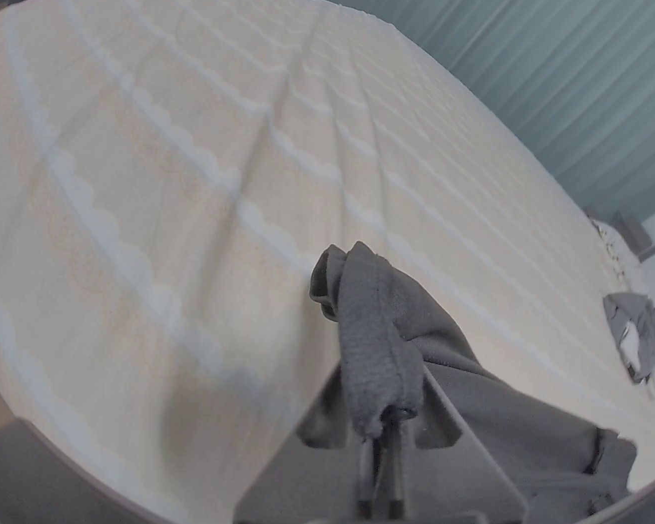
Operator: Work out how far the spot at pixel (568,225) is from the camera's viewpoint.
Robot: 59.4 centimeters.
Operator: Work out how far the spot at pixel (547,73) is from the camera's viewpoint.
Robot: 82.9 centimeters.
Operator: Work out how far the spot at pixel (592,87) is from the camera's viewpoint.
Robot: 72.4 centimeters.
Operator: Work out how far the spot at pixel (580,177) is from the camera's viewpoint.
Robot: 106.6 centimeters.
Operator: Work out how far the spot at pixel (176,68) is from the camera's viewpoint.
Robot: 18.3 centimeters.
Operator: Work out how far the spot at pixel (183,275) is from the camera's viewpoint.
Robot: 13.0 centimeters.
